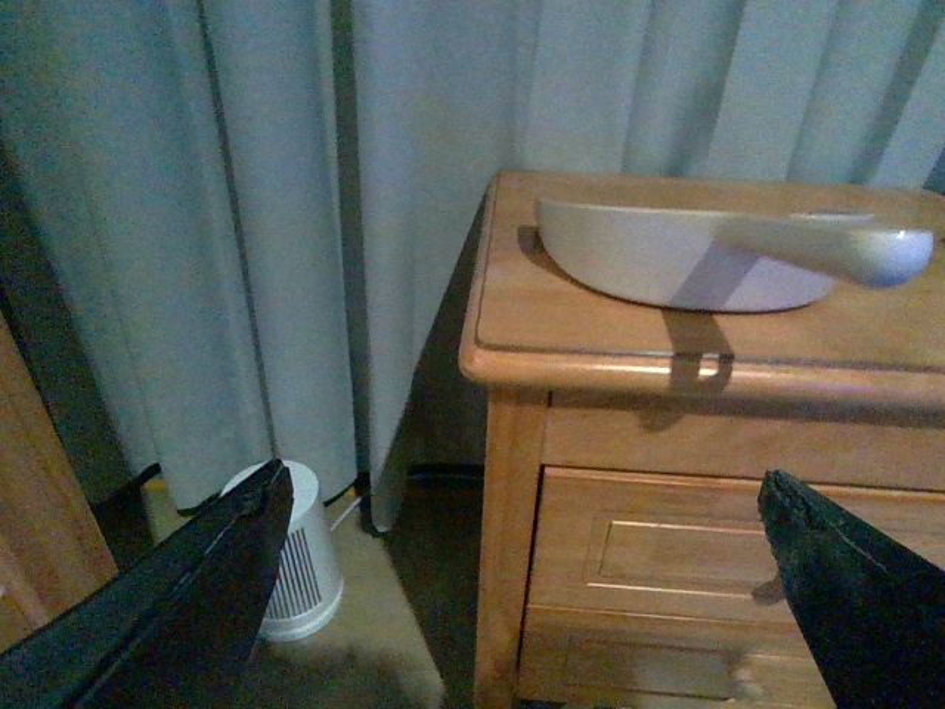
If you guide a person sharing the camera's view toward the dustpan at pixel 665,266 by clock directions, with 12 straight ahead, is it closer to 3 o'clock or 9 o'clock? 3 o'clock
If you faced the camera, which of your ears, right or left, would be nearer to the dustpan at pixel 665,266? Left
